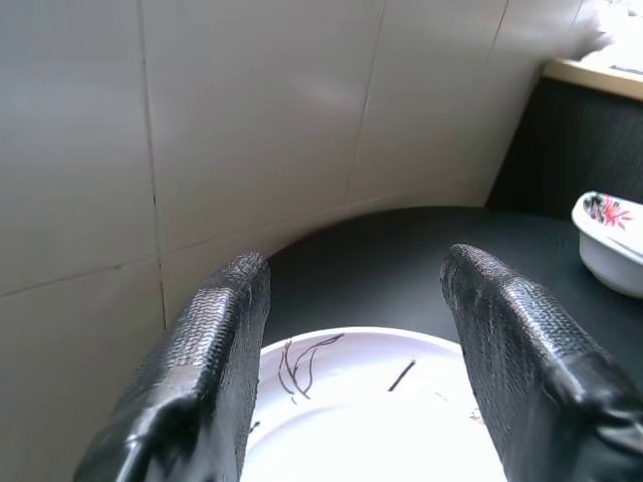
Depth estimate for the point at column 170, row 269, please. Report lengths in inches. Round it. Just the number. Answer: 13
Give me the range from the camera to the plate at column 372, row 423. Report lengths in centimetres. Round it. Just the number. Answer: 21
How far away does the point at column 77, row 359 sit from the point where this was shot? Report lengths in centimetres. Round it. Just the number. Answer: 31
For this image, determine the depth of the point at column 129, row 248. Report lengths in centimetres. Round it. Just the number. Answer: 29
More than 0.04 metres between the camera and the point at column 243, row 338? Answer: yes
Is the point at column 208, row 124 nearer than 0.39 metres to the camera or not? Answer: yes
